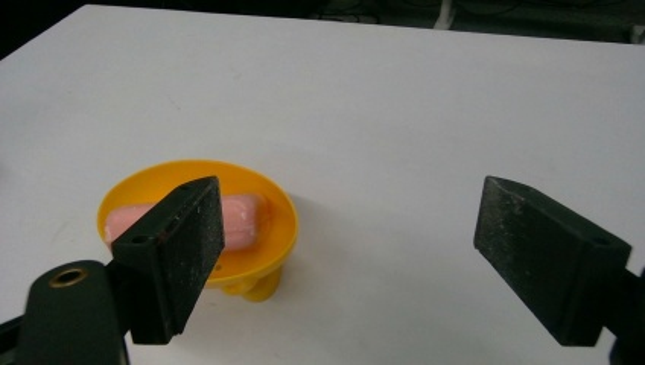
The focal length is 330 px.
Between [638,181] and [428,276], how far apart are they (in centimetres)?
16.1

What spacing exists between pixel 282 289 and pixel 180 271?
0.15 meters

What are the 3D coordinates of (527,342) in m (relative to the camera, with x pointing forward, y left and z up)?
(0.177, -0.110, -0.087)

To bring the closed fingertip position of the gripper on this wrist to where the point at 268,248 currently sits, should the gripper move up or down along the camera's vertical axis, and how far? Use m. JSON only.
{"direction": "down", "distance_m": 0.030}

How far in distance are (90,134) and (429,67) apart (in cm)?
34.4

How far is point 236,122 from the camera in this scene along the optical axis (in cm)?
31.0

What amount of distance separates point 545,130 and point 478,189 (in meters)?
0.08

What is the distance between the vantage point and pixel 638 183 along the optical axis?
0.22m

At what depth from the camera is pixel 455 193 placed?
23.5cm

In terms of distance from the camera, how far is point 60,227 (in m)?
0.27

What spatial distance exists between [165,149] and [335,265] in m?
0.20

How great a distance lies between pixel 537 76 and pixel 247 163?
26.9 cm

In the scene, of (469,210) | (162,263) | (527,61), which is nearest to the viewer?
(162,263)

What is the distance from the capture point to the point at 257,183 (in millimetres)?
200

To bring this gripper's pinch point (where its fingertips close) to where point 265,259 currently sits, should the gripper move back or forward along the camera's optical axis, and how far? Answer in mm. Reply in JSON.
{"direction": "forward", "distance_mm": 66}

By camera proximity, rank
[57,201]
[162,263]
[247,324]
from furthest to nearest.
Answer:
[57,201]
[247,324]
[162,263]

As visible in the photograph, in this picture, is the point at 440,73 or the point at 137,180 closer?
the point at 137,180

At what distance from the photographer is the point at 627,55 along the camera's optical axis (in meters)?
0.30

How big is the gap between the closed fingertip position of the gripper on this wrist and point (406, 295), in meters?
0.12

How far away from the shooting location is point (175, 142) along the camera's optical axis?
306mm

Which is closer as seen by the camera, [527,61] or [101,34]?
[527,61]

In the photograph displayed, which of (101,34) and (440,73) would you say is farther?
(101,34)

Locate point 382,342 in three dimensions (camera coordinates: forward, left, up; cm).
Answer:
(18.6, -3.4, -9.1)

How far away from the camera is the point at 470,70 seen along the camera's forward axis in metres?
0.31

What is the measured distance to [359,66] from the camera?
33.6 cm

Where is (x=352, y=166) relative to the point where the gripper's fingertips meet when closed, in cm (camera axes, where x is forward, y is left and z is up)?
(14.9, -1.5, 1.9)

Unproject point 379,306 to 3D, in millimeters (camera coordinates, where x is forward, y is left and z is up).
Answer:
(198, -34, -74)
